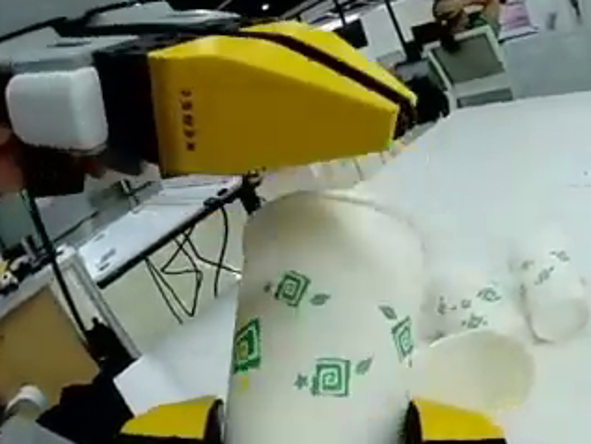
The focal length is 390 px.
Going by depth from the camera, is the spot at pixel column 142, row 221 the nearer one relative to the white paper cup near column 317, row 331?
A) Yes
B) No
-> B) No
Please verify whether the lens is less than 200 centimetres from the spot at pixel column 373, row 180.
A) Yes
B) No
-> A) Yes
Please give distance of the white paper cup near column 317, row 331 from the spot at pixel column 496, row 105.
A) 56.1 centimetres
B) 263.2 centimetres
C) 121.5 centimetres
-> C) 121.5 centimetres
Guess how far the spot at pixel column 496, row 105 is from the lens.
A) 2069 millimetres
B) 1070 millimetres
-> B) 1070 millimetres
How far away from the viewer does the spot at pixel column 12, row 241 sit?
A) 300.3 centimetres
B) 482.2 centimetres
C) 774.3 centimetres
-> B) 482.2 centimetres
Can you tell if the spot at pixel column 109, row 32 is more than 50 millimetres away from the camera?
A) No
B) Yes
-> B) Yes
